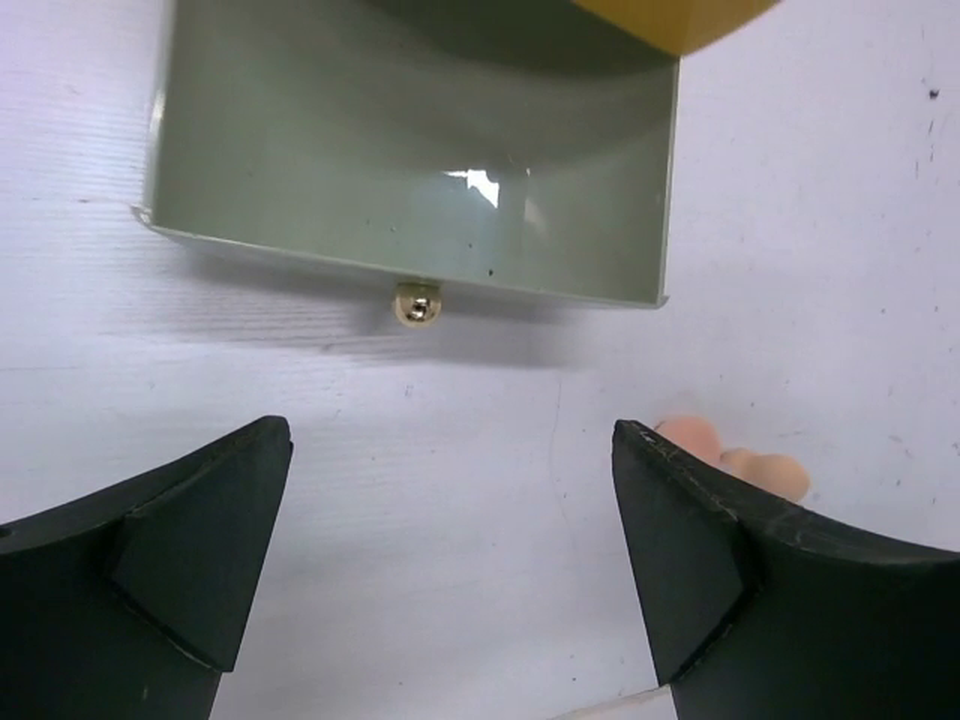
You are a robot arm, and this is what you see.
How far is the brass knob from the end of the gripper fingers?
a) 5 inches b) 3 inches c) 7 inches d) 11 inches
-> a) 5 inches
